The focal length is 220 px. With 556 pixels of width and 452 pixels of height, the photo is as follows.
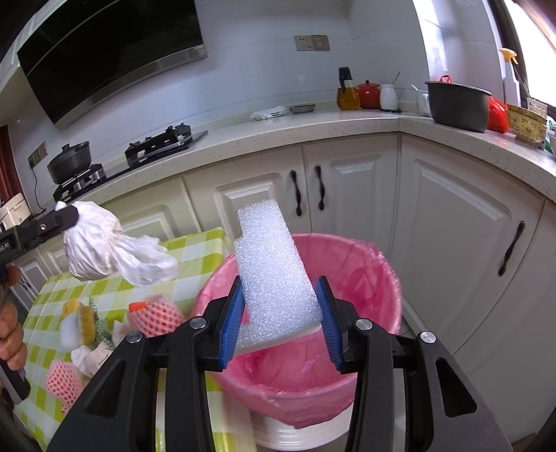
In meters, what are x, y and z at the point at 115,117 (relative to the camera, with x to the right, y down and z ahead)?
(-0.833, -0.562, 0.776)

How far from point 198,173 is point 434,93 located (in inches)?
23.75

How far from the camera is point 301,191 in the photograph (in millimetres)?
560

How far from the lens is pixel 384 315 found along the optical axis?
0.22 metres

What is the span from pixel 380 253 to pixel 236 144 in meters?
0.36

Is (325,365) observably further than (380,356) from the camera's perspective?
Yes

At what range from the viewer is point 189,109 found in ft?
2.84

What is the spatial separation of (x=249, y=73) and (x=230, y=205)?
72.7cm

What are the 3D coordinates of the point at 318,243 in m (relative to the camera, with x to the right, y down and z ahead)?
(0.061, 0.026, 0.322)

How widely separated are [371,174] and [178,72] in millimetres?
954

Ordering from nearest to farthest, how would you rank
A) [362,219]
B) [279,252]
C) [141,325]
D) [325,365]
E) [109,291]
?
1. [279,252]
2. [141,325]
3. [325,365]
4. [109,291]
5. [362,219]

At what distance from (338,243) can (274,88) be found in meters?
0.91

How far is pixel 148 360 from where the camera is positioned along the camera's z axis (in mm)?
58

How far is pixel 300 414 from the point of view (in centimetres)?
14.2

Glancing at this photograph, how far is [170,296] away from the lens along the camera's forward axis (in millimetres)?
357

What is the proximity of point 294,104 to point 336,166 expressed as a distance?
60.1cm

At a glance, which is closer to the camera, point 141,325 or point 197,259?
point 141,325

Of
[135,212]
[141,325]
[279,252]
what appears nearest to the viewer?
[279,252]

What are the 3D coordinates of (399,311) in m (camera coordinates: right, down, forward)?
(0.120, 0.085, 0.180)

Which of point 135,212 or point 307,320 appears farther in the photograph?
point 135,212

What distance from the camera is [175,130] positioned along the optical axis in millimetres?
593

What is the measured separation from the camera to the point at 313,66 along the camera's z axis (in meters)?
0.86

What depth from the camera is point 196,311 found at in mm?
232
